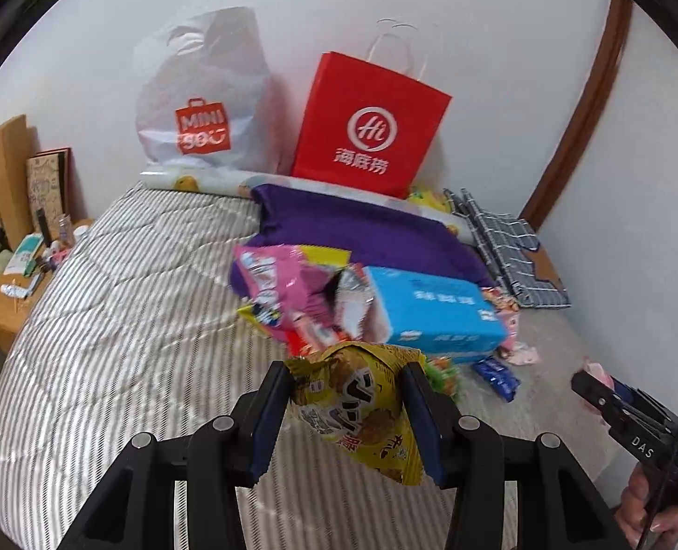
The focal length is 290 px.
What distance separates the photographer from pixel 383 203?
1.606 ft

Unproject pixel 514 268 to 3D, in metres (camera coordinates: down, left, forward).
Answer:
(-0.019, -0.335, 0.475)

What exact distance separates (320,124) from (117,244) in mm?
364

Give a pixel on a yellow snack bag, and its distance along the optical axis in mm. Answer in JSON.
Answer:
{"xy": [359, 406], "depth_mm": 100}

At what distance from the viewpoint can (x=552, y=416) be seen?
0.257 metres

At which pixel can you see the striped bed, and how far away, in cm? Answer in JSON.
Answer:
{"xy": [117, 343], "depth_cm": 18.5}

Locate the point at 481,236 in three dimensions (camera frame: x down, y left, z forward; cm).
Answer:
(-8.4, -29.2, 53.4)

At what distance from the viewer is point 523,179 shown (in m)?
0.666

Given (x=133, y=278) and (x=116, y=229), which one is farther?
(x=116, y=229)

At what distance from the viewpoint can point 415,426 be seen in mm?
81

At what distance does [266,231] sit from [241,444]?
12.45 inches

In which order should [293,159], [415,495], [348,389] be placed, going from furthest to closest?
[293,159]
[415,495]
[348,389]

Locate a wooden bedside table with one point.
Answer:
(0, 311)

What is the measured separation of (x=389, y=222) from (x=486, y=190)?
1.301 feet

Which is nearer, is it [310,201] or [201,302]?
[201,302]

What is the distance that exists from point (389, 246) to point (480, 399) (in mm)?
266

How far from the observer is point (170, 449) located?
0.199 feet

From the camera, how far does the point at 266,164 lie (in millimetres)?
462

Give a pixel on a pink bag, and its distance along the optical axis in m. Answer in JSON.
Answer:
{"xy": [276, 274], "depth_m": 0.225}

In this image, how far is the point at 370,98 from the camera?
0.417 m

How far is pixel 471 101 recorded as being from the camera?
0.517 m

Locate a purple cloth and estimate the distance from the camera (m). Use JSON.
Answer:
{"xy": [359, 232], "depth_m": 0.448}

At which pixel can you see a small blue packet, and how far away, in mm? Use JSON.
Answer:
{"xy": [495, 377], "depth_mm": 262}
